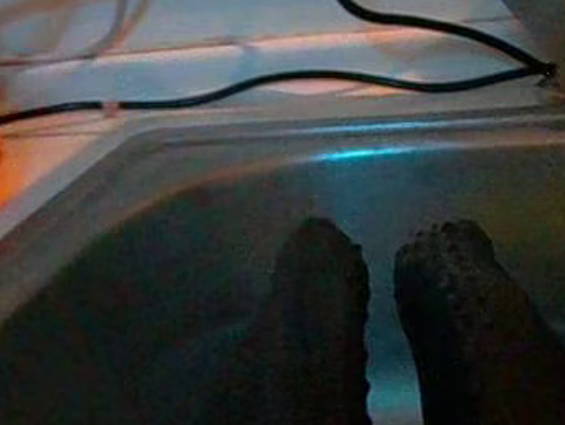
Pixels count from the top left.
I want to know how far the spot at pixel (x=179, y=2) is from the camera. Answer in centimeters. 44.2 centimeters
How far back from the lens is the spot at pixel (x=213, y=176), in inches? 13.8 inches
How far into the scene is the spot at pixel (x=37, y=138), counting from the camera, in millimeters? 433 millimeters
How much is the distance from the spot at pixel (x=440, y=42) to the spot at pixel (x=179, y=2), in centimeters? 17.6 centimeters
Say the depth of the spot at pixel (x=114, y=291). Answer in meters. 0.306 meters
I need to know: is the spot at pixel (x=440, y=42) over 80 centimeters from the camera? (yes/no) No
